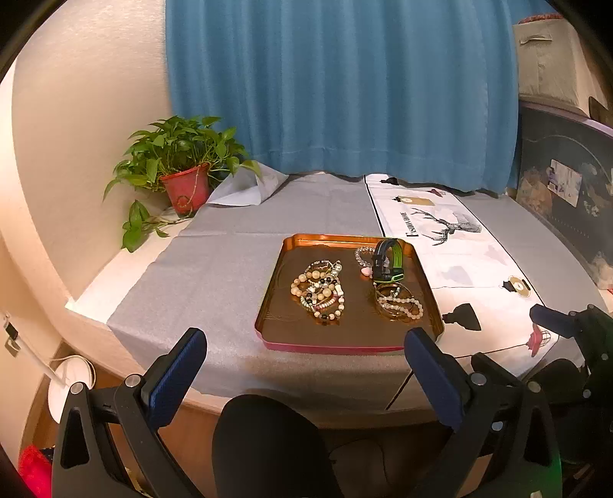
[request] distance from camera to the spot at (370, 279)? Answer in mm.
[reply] 380
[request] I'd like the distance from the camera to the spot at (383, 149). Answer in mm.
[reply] 728
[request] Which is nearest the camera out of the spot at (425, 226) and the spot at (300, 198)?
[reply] spot at (425, 226)
